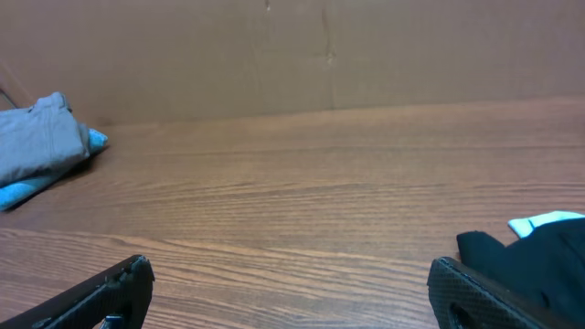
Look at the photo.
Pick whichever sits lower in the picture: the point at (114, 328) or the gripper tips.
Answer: the point at (114, 328)
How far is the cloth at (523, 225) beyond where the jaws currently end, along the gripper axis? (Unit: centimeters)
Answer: 16.6
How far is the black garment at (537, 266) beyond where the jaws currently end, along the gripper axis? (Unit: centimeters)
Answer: 11.1
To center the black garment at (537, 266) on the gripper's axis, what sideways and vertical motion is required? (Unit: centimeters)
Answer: 19.9 to the right, then 10.3 down
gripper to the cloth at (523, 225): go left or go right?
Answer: right
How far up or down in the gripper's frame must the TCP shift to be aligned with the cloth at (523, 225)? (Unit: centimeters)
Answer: 10.3 down
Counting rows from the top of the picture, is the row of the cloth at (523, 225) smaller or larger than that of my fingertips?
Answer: smaller
